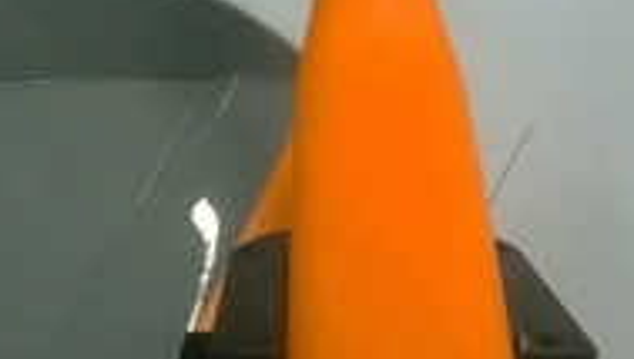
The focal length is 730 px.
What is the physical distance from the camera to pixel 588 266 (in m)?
0.151

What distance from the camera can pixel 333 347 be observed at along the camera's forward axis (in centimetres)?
7.5

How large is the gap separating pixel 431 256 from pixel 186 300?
3.32 inches

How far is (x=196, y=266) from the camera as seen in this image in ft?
0.515

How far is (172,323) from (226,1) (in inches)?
3.55

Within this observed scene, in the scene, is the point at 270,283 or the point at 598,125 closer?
the point at 270,283

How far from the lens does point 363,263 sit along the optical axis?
0.263 feet

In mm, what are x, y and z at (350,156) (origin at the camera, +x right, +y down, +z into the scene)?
(4, -3, 90)

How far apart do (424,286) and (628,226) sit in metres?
0.095

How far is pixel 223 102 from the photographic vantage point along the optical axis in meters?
0.182

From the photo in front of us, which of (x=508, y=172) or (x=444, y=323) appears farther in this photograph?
(x=508, y=172)

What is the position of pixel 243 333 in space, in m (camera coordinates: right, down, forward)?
(-0.008, 0.017, 0.080)

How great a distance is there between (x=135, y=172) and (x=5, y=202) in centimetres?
3.1

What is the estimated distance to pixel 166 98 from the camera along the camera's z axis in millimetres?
184

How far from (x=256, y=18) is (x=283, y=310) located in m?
0.124

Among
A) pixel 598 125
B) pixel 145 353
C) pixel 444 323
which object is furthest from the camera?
pixel 598 125

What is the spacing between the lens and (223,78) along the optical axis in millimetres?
186

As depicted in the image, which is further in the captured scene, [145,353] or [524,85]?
[524,85]

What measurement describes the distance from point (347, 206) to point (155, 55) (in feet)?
0.383

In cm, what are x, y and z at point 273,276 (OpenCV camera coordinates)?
(-0.6, 1.3, 9.3)

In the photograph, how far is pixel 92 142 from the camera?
0.178 metres

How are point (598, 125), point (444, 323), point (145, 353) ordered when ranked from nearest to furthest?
point (444, 323) < point (145, 353) < point (598, 125)

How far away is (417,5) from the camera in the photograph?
0.351ft
